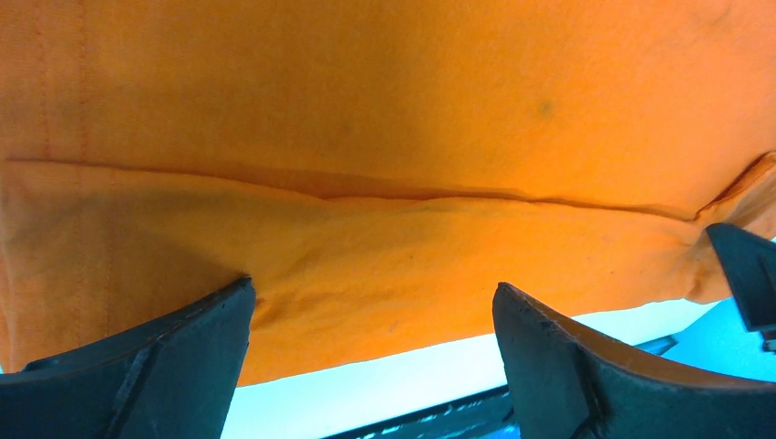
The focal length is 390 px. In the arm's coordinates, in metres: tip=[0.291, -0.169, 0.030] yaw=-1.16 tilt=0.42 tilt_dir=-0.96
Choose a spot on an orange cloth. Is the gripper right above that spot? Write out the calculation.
Orange cloth: at (392, 153)
Going straight down, the gripper lands at: (358, 257)
Offset right in the image ≈ 0.017 m
Offset up in the image ≈ 0.042 m
Image right, in the arm's axes = (cos(yaw), sin(yaw)) = (cos(-1.16), sin(-1.16)) = (0.399, -0.917)
Image up, in the arm's axes = (-sin(yaw), cos(yaw)) = (0.917, 0.399)
Move = offset right × image right + offset up × image up = 0.017 × (0.399, -0.917) + 0.042 × (0.917, 0.399) = (0.045, 0.001) m
New position = tip + move = (0.291, -0.169) + (0.045, 0.001) = (0.336, -0.168) m
Length of the move = √(0.045² + 0.001²) = 0.045 m
Lined up (within 0.02 m)? 0.045 ≥ 0.02, so no
